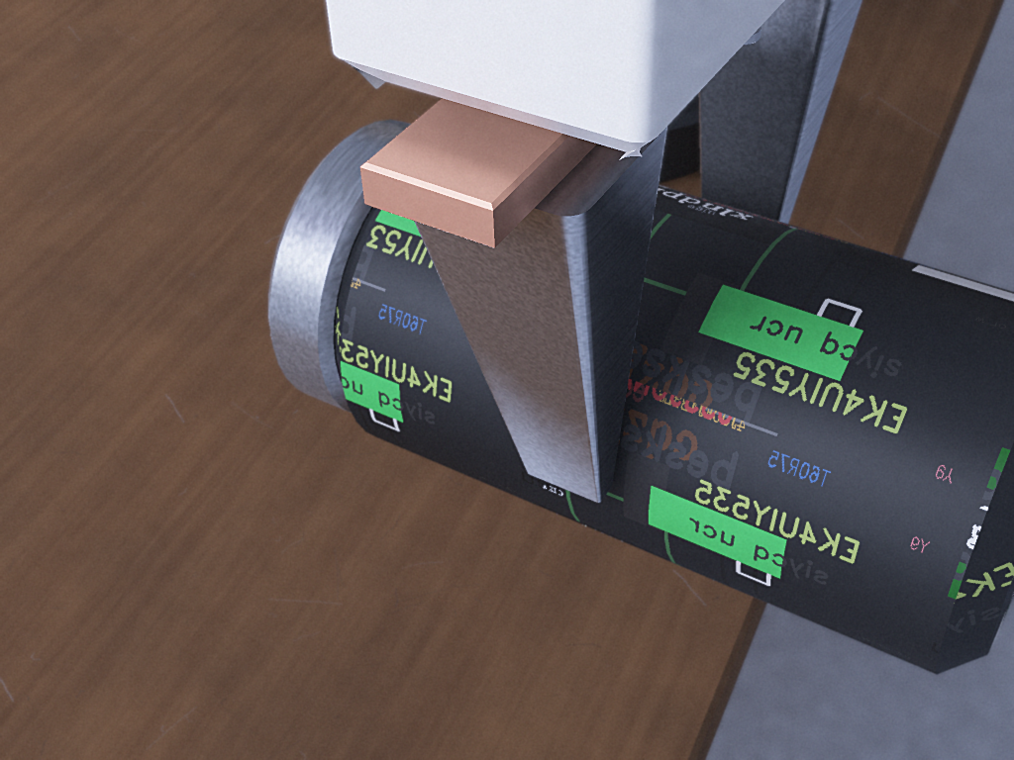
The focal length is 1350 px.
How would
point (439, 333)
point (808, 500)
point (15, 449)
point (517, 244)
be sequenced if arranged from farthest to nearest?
point (15, 449)
point (439, 333)
point (808, 500)
point (517, 244)

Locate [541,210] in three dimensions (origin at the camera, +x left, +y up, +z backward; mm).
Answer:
(-4, 19, -154)

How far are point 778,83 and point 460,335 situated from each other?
7.0 cm

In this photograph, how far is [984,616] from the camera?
199mm

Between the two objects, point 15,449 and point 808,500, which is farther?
point 15,449

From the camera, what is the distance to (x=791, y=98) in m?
0.231

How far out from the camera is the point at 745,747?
1175mm

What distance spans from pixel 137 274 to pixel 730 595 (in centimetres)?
28.7

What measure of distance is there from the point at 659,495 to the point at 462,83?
3.42 inches

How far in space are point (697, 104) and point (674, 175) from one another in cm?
3.3

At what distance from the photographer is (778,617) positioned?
127.0cm

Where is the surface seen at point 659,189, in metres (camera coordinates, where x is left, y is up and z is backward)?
(-0.027, 0.033, -0.235)

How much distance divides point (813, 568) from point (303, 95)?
0.512 metres

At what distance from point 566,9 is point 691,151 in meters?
0.471

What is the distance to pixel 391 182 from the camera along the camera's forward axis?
151 millimetres

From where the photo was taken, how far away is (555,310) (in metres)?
0.172

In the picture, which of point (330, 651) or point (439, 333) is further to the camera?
point (330, 651)

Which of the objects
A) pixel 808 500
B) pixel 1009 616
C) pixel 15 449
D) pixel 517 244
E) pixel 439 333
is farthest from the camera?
pixel 1009 616

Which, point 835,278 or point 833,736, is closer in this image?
point 835,278

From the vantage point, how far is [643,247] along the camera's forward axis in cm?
17.9

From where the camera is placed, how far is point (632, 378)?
21.2cm

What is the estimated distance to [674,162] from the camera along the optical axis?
0.599 meters

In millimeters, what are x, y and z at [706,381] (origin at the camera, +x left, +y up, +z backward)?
(-31, 0, -207)
